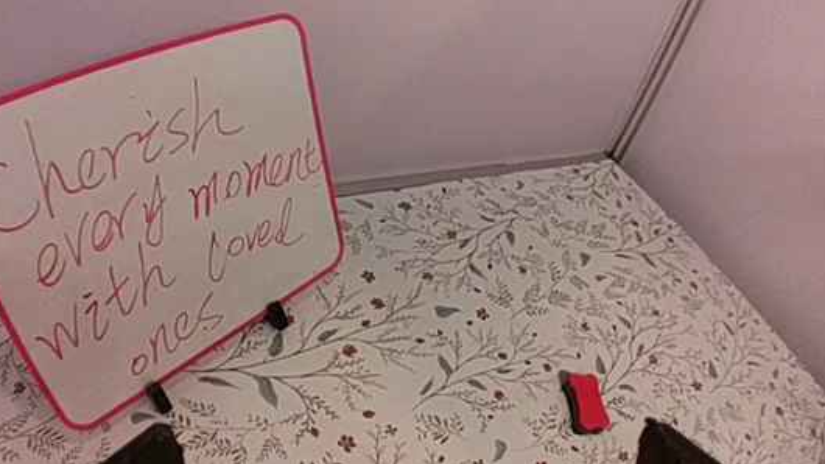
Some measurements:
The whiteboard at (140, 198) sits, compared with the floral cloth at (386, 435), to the left in the photo.
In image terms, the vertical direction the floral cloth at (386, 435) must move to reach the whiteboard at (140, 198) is up.
